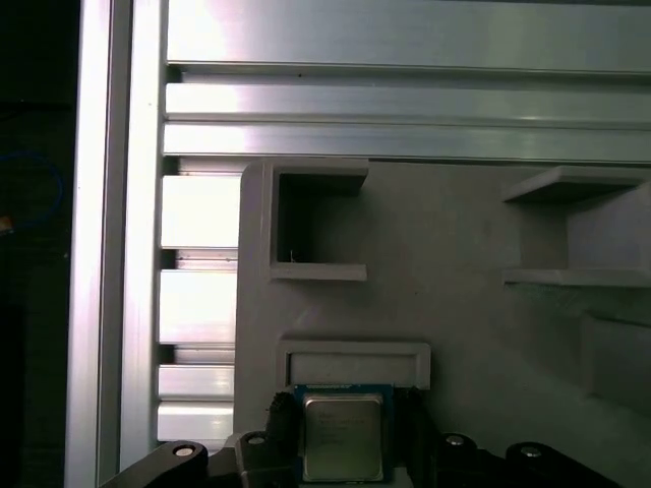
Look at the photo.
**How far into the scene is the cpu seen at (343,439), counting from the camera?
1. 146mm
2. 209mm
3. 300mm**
1.

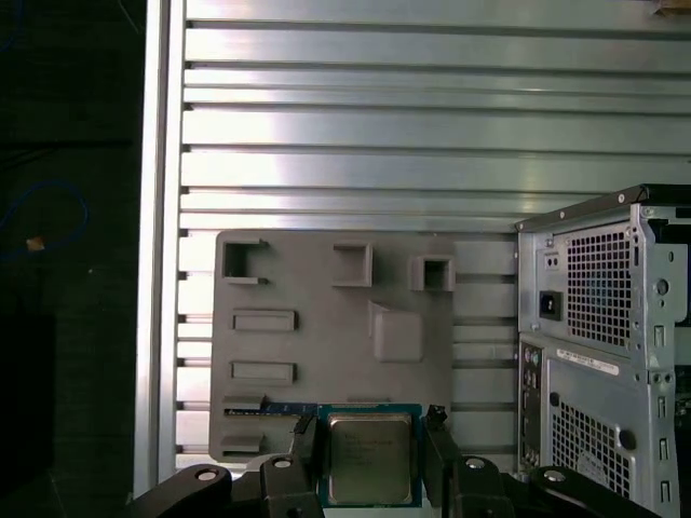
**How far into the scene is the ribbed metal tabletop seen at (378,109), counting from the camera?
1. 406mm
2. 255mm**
1.

